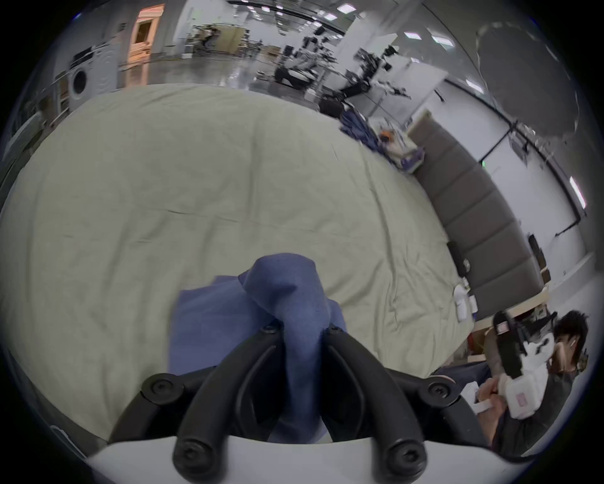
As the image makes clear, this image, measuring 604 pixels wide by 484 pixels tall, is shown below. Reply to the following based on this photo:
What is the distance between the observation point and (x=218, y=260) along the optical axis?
226 millimetres

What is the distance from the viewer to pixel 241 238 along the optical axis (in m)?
0.258

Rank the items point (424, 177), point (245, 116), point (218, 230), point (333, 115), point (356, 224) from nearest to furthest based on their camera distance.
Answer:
point (218, 230) → point (356, 224) → point (245, 116) → point (424, 177) → point (333, 115)

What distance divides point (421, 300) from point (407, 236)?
19.2 cm

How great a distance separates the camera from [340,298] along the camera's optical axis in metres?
0.277

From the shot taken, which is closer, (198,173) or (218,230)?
(218,230)

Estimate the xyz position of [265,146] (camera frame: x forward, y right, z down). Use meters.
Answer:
(0.410, -0.094, -0.248)

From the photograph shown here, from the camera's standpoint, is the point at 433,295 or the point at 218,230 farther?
the point at 433,295

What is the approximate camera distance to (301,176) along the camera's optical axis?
39.8 cm

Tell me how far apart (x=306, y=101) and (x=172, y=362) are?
3.509 meters

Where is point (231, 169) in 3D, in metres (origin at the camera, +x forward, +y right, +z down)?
(0.320, -0.142, -0.146)

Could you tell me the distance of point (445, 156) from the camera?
65.5cm

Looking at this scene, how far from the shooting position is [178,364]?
0.136 meters

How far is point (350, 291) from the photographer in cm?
29.2

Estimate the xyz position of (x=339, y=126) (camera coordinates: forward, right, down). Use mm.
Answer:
(740, 183, -563)

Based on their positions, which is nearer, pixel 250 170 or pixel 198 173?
pixel 198 173

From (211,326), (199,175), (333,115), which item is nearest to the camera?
(211,326)

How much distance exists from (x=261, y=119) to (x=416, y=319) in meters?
0.717

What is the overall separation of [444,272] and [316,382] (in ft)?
2.127

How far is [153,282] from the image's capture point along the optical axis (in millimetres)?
172

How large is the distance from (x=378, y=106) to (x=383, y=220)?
3409mm

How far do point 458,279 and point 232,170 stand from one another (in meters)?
0.847

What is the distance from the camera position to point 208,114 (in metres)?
0.402
